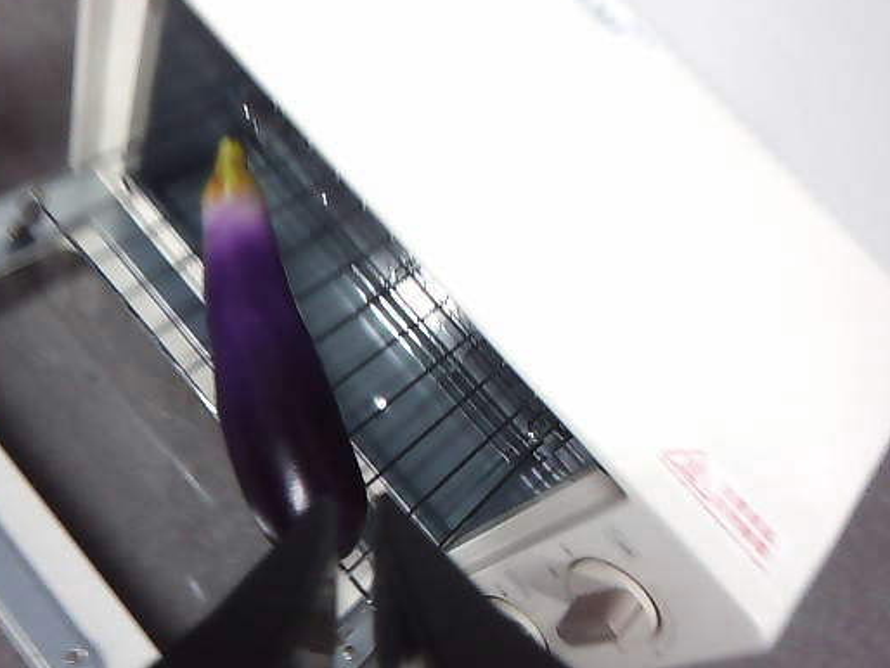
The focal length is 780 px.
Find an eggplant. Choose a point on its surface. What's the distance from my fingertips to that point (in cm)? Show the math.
Where the fingertips would meet: pixel (357, 520), depth ≈ 12.3 cm
Eggplant: pixel (286, 435), depth ≈ 30.7 cm
Ahead = object depth - fingertip depth = 30.7 - 12.3 = 18.4 cm
Right of the fingertips ≈ -2.7 cm
Down from the fingertips ≈ 1.0 cm
Total distance = √(ahead² + right² + down²) = √(18.4² + (-2.7)² + 1.0²) = 18.6 cm
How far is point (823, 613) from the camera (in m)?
0.519
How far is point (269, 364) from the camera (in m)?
0.315
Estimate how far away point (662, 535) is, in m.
0.256
